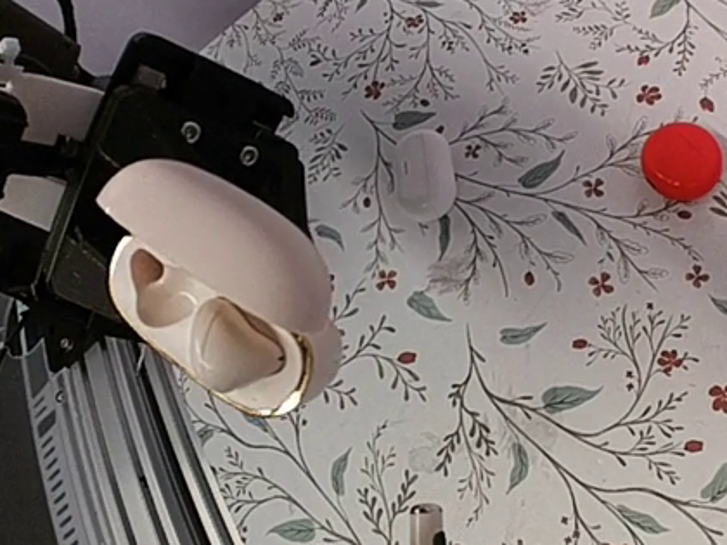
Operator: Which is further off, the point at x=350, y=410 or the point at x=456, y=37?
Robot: the point at x=456, y=37
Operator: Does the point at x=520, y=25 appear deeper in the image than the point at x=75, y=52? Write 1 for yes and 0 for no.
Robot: 1
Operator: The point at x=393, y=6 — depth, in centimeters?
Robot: approximately 48.1 cm
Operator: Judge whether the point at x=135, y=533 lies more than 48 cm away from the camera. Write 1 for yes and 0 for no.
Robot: 0
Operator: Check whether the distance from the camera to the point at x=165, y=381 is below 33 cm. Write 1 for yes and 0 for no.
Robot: 0
